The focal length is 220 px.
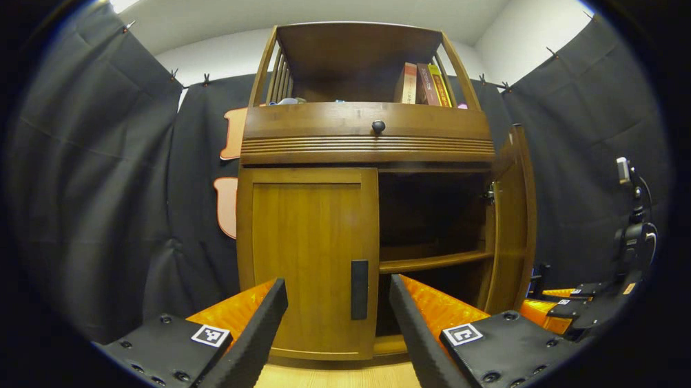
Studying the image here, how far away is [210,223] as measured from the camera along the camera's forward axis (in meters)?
0.933

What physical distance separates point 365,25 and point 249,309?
894mm

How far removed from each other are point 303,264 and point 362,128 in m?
0.339

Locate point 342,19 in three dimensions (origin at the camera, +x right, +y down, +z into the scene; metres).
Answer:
(-0.009, -2.248, 1.756)

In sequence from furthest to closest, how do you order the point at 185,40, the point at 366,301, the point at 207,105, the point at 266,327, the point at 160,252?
the point at 185,40 → the point at 207,105 → the point at 160,252 → the point at 366,301 → the point at 266,327

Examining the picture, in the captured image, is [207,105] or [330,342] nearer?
[330,342]

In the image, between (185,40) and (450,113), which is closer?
(450,113)

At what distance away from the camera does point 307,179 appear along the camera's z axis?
427 millimetres

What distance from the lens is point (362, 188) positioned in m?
0.430

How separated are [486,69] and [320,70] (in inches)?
91.68

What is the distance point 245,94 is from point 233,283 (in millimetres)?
1150

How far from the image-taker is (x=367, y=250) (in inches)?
16.39

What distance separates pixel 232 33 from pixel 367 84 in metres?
2.452

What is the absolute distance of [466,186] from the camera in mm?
565

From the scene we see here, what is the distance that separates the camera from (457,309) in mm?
93

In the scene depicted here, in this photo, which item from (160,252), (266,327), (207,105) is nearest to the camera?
(266,327)

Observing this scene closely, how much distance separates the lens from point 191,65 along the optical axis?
1.689 metres

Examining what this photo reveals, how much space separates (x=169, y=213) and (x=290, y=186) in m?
0.872

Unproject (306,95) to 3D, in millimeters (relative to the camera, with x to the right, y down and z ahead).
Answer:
(-167, -491, 866)

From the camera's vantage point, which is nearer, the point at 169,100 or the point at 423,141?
the point at 423,141

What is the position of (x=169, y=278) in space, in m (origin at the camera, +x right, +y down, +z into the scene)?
(-0.815, 0.478, 0.713)

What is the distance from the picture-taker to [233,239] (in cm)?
92.2

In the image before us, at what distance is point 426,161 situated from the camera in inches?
16.94
